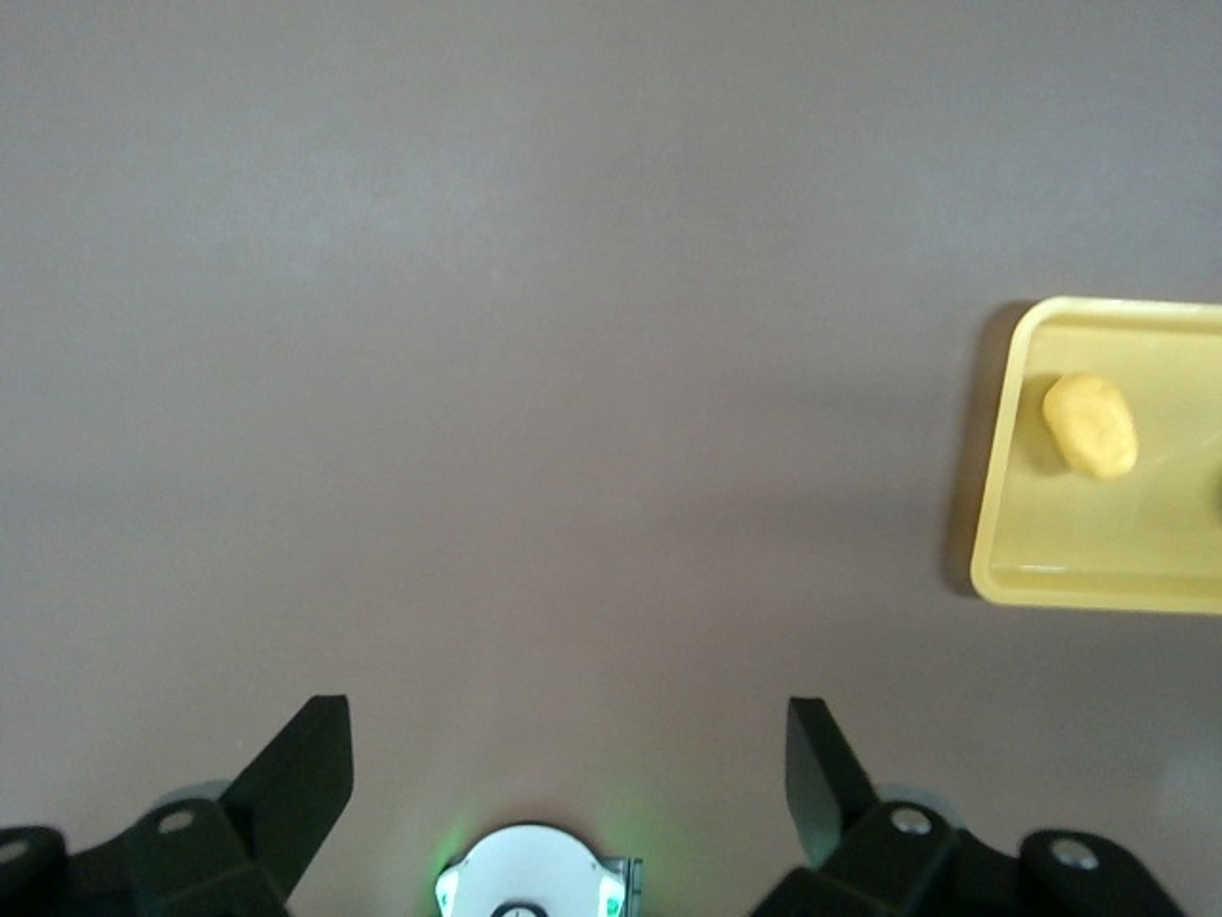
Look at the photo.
Range to the yellow potato at 1089,415? Give it in centimetres.
The yellow potato at 1089,415 sits about 58.7 cm away.
what length is the yellow potato at 1089,415
Give it in centimetres.
It measures roughly 8.7 cm.
